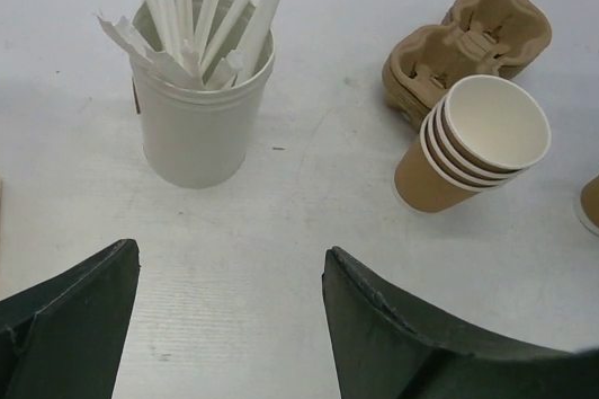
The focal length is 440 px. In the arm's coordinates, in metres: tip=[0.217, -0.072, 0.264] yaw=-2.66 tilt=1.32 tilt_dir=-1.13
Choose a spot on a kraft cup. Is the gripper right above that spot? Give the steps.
Kraft cup: at (498, 126)
Going straight down, the gripper lands at: (199, 345)
Gap right in the picture ≈ 0.237 m
Gap up in the picture ≈ 0.169 m
Picture right, in the arm's axes = (cos(yaw), sin(yaw)) = (cos(-2.66), sin(-2.66)) = (-0.886, -0.463)
Picture up, in the arm's axes = (-sin(yaw), cos(yaw)) = (0.463, -0.886)
Move = gap right × picture right + gap up × picture up = 0.237 × (-0.886, -0.463) + 0.169 × (0.463, -0.886) = (-0.132, -0.259) m
Goal = tip + move = (0.217, -0.072) + (-0.132, -0.259) = (0.085, -0.331) m
Distance to move = √((-0.132)² + (-0.259)²) = 0.291 m
Lined up (within 0.02 m)? 0.291 ≥ 0.02, so no
